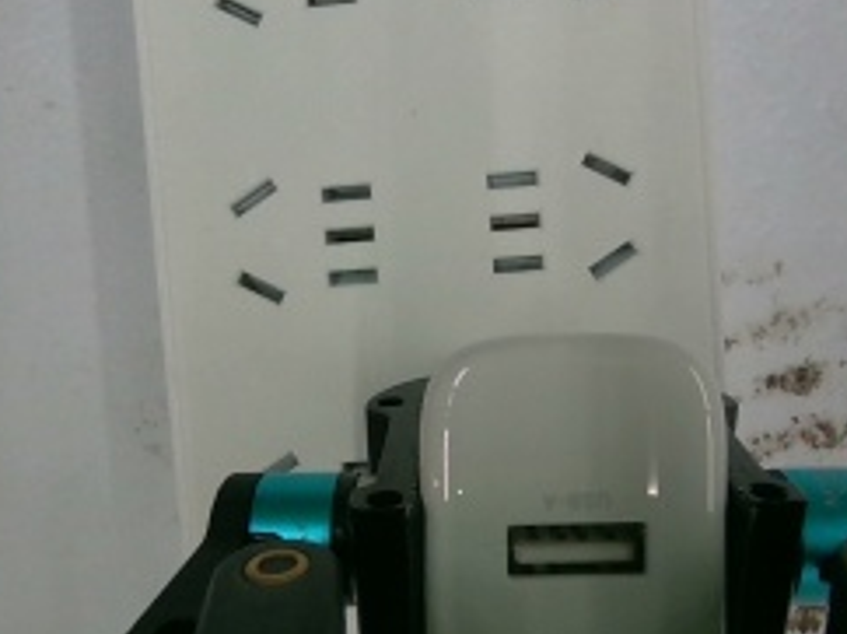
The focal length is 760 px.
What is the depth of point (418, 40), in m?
0.114
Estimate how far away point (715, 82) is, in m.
0.141
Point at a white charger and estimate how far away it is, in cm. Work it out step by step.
Position in the image: (572, 425)
Edge pixels: (428, 577), (722, 577)
Apparent span = 722 - 428 = 294 px
Actual span ≈ 3.1 cm
Depth = focal length · actual span / apparent span = 760 · 3.1 / 294 = 8.0 cm
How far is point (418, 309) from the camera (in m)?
0.116
